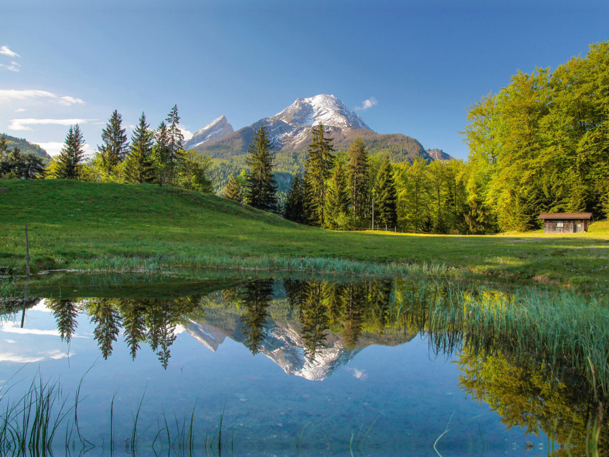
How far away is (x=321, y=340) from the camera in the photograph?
7.11 metres

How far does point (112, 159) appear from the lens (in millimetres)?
74098

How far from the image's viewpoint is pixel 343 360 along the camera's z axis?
6151 millimetres

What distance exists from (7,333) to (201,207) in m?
37.6

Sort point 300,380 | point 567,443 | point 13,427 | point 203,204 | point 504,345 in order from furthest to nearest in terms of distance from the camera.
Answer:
point 203,204 → point 504,345 → point 300,380 → point 13,427 → point 567,443

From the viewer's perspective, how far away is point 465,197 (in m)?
65.9

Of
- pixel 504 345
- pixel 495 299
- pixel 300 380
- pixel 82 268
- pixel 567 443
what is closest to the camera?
pixel 567 443

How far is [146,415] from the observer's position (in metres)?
4.10

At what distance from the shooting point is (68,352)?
244 inches

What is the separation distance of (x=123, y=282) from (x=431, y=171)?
64988 millimetres

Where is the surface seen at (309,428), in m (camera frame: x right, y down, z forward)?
(0.06, 2.28, 3.91)

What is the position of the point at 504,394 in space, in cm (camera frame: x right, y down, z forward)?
(278, 231, 465)

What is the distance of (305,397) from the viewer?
470 centimetres

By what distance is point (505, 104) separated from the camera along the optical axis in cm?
4641

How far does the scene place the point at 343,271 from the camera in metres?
16.6

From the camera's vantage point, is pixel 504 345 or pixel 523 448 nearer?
pixel 523 448

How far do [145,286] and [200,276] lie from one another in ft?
10.2

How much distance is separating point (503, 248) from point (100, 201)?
38860 millimetres

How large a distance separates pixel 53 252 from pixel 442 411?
19.0 m

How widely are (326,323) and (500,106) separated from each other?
5054 centimetres

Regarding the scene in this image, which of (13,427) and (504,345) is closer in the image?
(13,427)

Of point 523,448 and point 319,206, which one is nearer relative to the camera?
point 523,448

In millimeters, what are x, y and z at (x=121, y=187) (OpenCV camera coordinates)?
(-22956, -5150, 43860)
